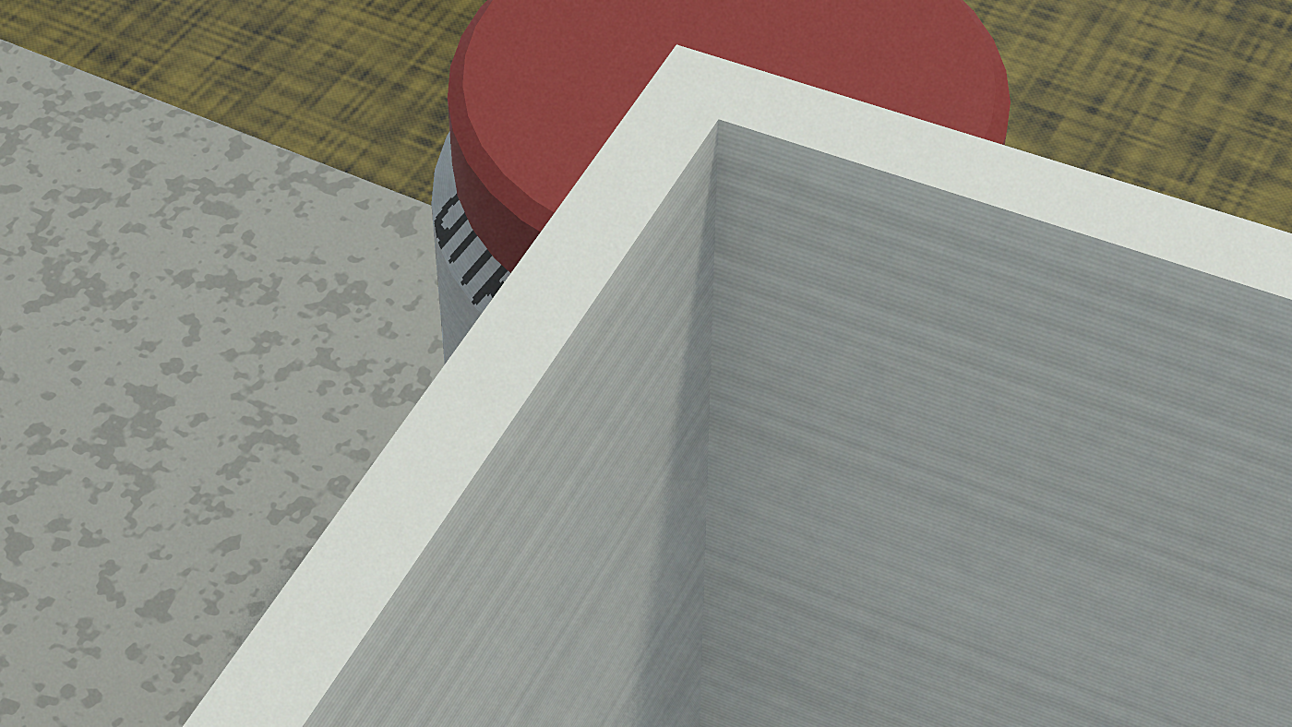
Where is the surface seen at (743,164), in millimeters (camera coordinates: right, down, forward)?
(9, -18, 226)

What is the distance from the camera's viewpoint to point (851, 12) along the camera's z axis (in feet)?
1.061

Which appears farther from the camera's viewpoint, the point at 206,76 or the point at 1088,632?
the point at 206,76

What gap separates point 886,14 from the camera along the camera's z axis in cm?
32.3

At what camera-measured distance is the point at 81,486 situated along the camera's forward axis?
0.417 metres

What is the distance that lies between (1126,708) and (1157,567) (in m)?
0.023

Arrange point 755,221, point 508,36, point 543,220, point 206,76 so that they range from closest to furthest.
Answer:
point 755,221
point 543,220
point 508,36
point 206,76

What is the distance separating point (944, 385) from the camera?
23.4cm

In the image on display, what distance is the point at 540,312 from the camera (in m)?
0.207

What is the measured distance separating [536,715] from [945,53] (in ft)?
0.400

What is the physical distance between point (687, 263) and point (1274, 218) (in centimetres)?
117.3

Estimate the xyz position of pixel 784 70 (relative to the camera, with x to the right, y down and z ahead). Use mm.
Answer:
(17, -37, 315)

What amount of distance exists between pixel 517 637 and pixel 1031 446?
0.052 m

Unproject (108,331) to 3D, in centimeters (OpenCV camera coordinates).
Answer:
(-9.4, -0.6, 44.1)

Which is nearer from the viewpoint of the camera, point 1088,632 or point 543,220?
point 1088,632

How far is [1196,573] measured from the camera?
0.776 feet

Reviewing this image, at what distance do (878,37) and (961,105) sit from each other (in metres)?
0.016

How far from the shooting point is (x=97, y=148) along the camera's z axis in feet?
1.554

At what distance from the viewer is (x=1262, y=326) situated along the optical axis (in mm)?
212

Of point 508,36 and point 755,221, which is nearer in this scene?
point 755,221

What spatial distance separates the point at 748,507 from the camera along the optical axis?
0.260m

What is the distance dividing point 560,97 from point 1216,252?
11.8 cm

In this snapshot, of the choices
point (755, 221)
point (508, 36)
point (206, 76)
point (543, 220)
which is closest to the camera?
point (755, 221)
